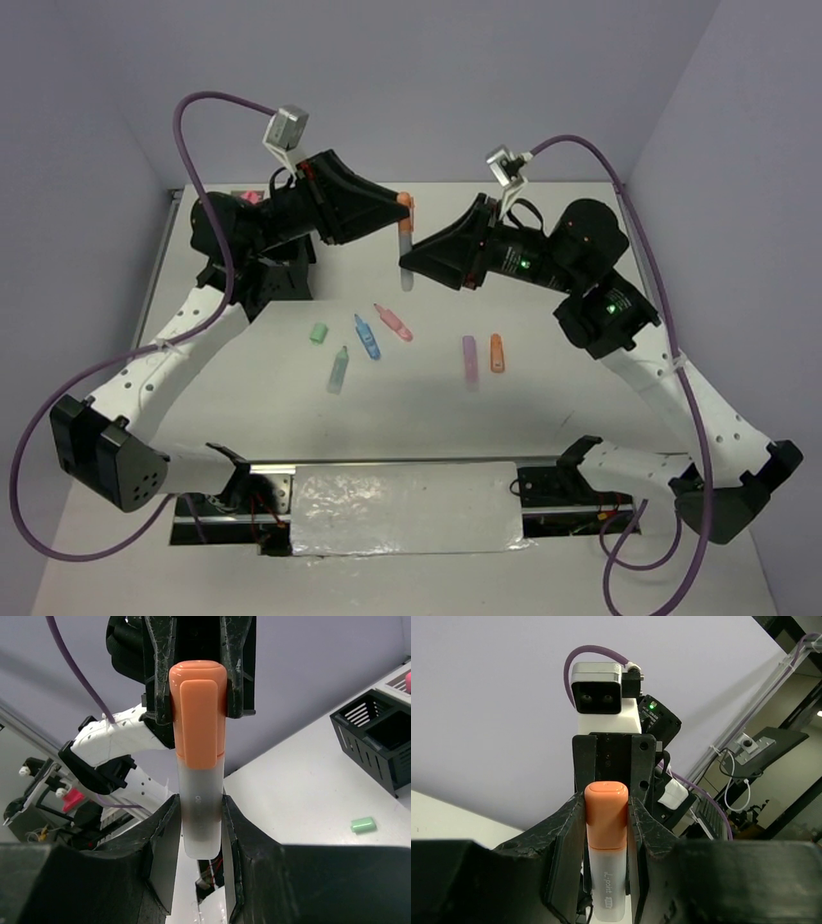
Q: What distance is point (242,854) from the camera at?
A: 6.5 centimetres
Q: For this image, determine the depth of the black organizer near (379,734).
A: 51.6 centimetres
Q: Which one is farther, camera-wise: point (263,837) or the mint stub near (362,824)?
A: The mint stub near (362,824)
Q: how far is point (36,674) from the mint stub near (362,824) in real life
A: 82.3 centimetres
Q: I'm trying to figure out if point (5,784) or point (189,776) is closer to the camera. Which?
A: Point (189,776)
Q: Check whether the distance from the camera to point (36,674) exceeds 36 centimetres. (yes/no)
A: Yes
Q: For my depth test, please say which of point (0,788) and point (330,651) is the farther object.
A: Point (0,788)
